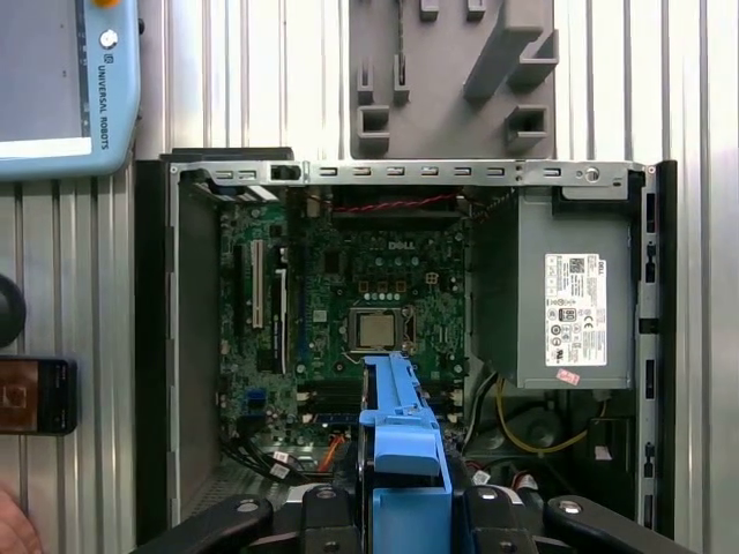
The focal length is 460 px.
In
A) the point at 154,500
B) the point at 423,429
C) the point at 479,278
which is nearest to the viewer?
the point at 423,429

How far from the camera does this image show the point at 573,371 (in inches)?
12.32

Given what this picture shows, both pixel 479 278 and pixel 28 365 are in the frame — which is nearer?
pixel 479 278

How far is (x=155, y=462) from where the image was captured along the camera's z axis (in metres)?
0.300

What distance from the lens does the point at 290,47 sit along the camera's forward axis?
0.468 meters

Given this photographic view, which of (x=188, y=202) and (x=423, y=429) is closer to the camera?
(x=423, y=429)

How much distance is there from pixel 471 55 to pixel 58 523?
0.648 m

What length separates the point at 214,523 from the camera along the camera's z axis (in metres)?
0.097

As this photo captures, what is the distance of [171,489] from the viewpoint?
0.995 feet

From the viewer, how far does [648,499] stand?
0.304 m

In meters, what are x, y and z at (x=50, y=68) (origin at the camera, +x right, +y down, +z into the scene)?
(-0.313, -0.210, 0.443)

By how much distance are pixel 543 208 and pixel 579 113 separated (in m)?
0.222

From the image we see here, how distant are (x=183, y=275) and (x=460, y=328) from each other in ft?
0.864

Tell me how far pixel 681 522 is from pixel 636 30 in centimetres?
51.3

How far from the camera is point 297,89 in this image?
46.8 cm

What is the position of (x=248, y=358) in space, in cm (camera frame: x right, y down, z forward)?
(-12.0, 7.6, 45.4)

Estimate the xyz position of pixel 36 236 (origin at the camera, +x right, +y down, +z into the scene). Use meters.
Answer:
(-0.348, -0.048, 0.471)

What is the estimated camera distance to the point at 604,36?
0.468m

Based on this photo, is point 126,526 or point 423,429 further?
point 126,526

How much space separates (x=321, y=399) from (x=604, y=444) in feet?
0.809

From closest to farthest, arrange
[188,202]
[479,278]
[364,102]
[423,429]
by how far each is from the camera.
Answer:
1. [423,429]
2. [188,202]
3. [479,278]
4. [364,102]

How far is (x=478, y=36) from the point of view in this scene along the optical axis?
0.461m

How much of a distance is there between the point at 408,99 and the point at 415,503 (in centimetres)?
41.9
